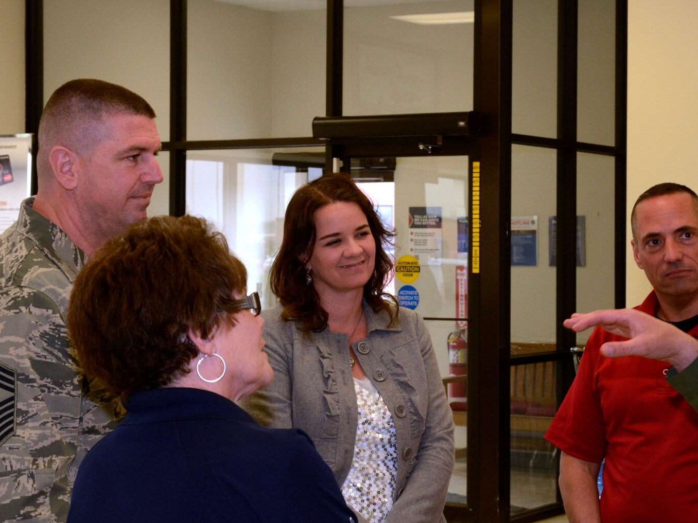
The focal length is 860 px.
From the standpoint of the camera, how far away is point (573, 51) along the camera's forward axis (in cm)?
644

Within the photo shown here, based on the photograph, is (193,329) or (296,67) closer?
(193,329)

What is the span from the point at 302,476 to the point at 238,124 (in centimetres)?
553

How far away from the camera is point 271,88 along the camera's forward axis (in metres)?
6.51

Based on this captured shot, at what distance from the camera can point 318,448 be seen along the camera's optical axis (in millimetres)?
2243

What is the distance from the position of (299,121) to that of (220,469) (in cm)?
531

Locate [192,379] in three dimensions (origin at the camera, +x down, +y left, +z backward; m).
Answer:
(0.19, 0.26, -1.44)

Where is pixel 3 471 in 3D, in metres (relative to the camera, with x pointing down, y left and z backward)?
(0.39, 0.64, -1.66)

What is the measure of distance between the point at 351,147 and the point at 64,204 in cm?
418

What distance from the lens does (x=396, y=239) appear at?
6.11m

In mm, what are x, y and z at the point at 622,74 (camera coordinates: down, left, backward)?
(-1524, -2227, -6869)

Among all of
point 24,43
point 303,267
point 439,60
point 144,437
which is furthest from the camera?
point 24,43

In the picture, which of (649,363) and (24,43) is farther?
(24,43)

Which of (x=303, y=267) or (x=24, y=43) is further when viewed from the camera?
(x=24, y=43)

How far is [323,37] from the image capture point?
6.31 metres

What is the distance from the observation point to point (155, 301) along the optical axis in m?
1.39

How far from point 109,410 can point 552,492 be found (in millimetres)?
5036

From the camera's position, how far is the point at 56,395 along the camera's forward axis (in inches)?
68.5

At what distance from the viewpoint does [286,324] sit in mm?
2434

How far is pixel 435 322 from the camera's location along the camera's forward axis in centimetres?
596

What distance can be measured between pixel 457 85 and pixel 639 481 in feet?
13.8

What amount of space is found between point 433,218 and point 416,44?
1.26 m

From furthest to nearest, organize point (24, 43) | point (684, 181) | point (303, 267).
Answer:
point (24, 43), point (684, 181), point (303, 267)
